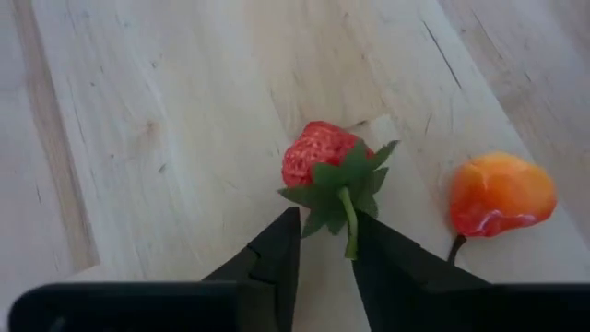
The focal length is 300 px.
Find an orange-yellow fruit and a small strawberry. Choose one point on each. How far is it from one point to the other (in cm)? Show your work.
Orange-yellow fruit: at (499, 195), depth ≈ 9.6 cm
Small strawberry: at (321, 158), depth ≈ 9.8 cm
Offset across the image ≈ 5.9 cm
Depth offset = 9.8 − 9.6 = 0.2 cm
Straight-line distance = √(offset across the image² + depth offset²) = √(5.9² + 0.2²) = 5.9 cm
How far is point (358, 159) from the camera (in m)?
0.098
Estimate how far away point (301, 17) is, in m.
0.137
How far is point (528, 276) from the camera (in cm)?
11.2
